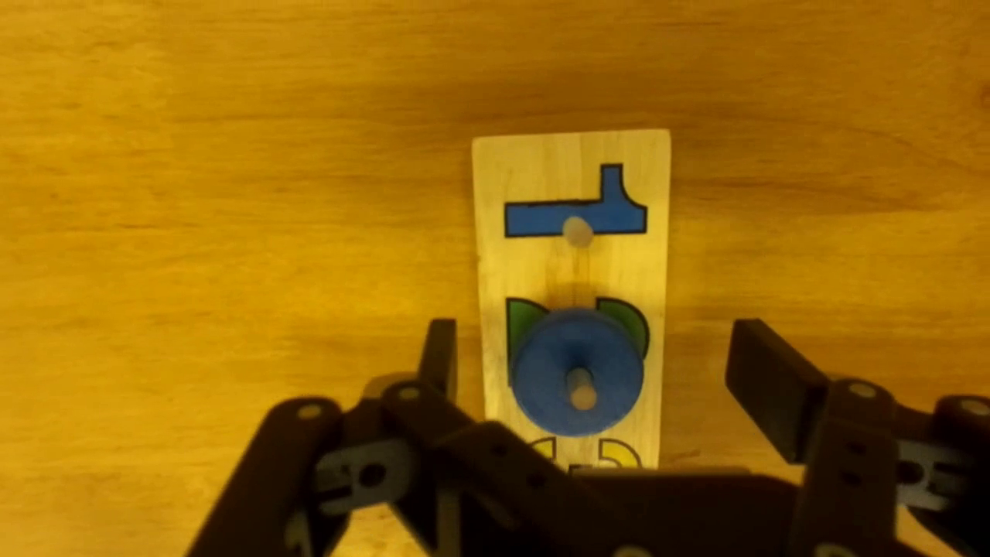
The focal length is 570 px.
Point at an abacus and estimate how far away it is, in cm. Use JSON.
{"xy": [534, 267], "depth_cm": 16.8}
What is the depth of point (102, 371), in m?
0.184
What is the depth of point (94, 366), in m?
0.184
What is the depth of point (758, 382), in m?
0.147
